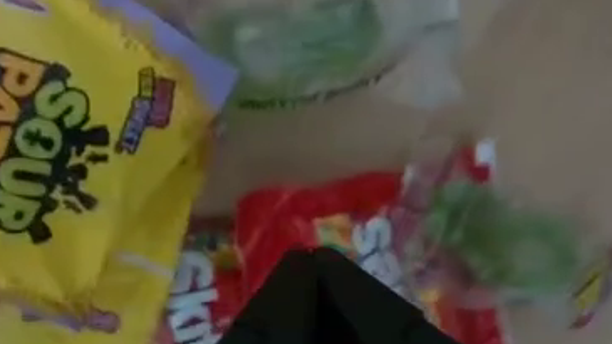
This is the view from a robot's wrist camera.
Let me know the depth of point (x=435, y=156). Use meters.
About 0.148 meters
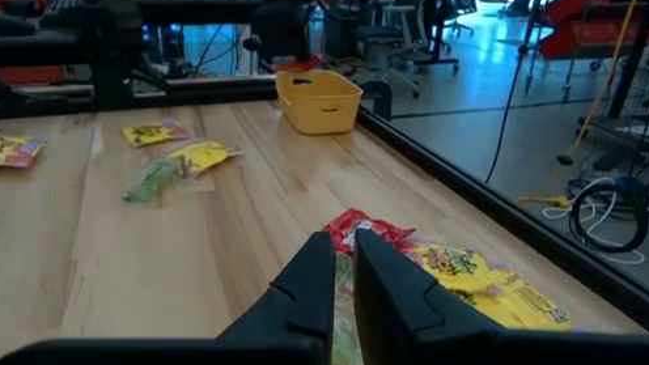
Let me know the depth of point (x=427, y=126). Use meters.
About 3.248 meters
